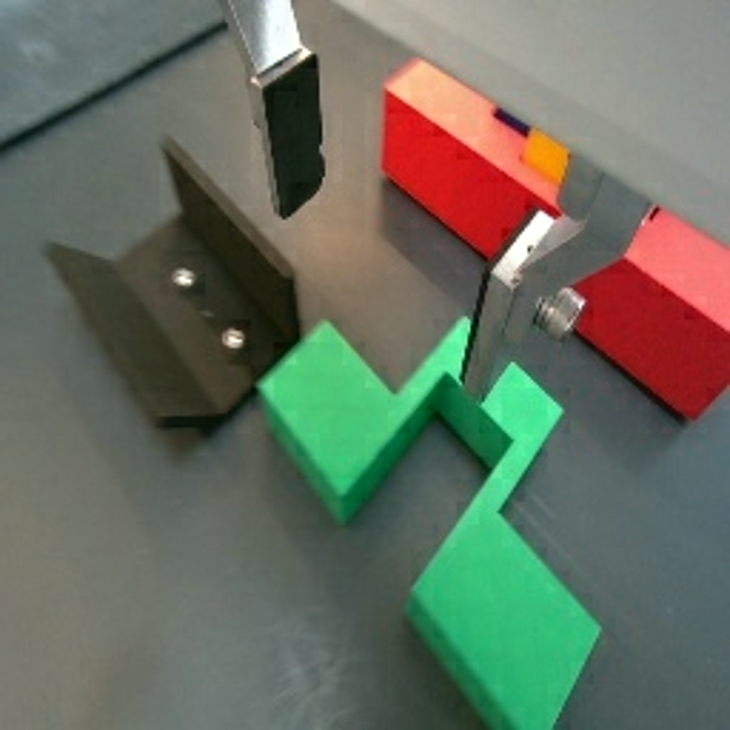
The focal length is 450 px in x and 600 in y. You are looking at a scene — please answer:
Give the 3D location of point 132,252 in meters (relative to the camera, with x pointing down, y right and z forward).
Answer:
(-0.055, -0.145, 0.287)

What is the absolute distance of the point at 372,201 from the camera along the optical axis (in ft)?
1.047

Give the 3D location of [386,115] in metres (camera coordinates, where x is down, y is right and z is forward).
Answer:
(-0.126, 0.020, 0.298)

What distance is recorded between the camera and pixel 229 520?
219 mm

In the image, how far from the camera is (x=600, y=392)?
25.2 cm

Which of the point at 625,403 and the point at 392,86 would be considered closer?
the point at 625,403

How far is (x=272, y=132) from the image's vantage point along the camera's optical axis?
5.85 inches

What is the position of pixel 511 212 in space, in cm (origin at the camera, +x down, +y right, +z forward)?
(-6.7, 9.1, 26.2)

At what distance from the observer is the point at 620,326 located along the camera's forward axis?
243 mm

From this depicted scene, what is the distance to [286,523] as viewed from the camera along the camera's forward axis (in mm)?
219

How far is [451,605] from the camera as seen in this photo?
17.5cm

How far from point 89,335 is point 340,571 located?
18.6 cm

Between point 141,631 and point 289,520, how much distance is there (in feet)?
0.243

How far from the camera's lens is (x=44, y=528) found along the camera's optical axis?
216 millimetres

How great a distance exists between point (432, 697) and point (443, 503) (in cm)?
6.6

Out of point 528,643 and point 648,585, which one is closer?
point 528,643

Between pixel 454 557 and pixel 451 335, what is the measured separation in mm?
86

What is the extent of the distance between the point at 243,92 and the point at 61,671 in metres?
0.332

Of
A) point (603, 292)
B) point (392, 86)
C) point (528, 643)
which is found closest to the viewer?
point (528, 643)

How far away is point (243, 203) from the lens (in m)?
0.318

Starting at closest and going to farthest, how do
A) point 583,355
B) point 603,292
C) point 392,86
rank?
point 603,292
point 583,355
point 392,86

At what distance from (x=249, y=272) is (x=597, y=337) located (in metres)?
0.204

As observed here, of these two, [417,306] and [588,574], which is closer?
[588,574]
